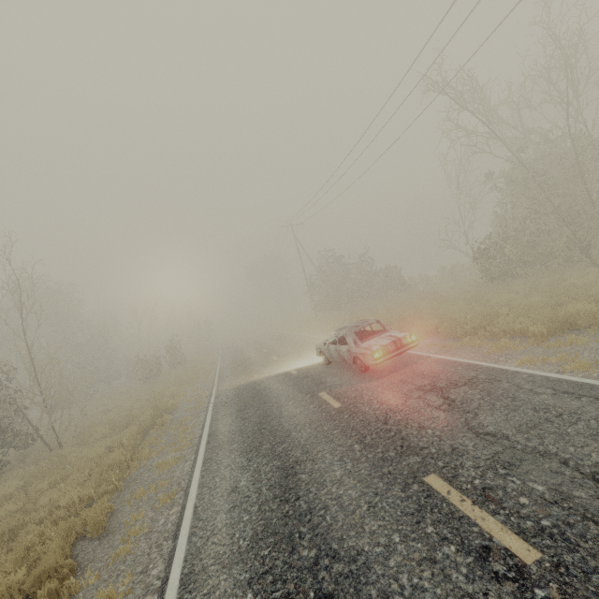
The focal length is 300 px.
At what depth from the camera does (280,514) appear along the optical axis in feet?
14.6

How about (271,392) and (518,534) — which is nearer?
(518,534)

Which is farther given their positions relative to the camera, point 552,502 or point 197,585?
point 197,585

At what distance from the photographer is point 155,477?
7770 millimetres

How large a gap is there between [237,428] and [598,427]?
7.70 metres

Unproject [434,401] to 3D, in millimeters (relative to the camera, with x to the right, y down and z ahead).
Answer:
(2801, 2103, 6203)

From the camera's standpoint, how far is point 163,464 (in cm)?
830

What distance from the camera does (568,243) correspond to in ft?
49.7

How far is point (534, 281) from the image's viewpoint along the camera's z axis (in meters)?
13.6

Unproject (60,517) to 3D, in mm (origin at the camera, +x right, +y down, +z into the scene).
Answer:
(-5704, 5191, 7145)

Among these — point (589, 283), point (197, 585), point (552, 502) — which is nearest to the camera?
point (552, 502)

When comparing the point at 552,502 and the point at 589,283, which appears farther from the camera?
the point at 589,283

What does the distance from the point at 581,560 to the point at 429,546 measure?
4.13 feet

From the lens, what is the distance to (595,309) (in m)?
7.84

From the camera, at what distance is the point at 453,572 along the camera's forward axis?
2.82 metres

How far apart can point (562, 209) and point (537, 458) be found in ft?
50.4

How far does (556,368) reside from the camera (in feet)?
20.7

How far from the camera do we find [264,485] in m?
5.35

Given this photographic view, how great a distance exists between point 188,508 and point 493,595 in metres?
5.00

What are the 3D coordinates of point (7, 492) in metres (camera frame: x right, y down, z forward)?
(-9.34, 6.19, 9.59)

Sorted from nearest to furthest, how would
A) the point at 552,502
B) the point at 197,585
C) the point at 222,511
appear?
the point at 552,502 → the point at 197,585 → the point at 222,511

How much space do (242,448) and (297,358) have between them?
8259 mm
